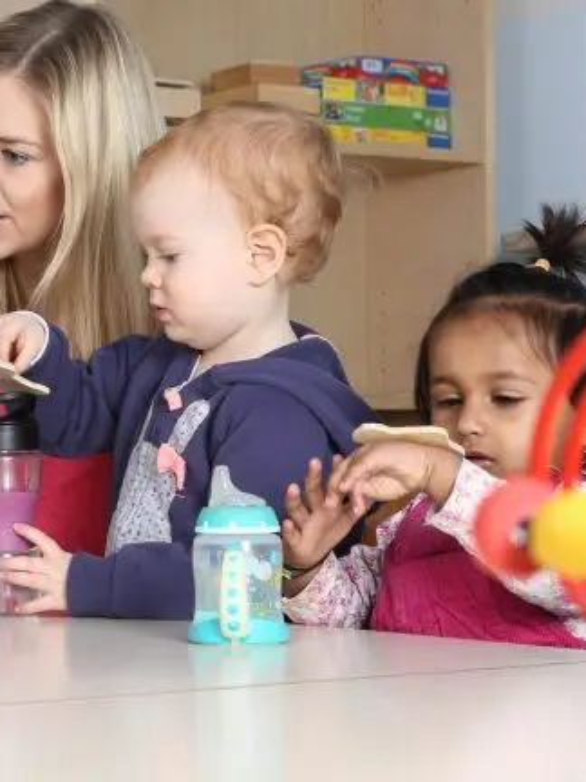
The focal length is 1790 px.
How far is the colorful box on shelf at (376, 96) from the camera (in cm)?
412.1
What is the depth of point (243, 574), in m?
1.191
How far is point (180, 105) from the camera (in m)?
3.703
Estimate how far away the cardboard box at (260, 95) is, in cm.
391.0
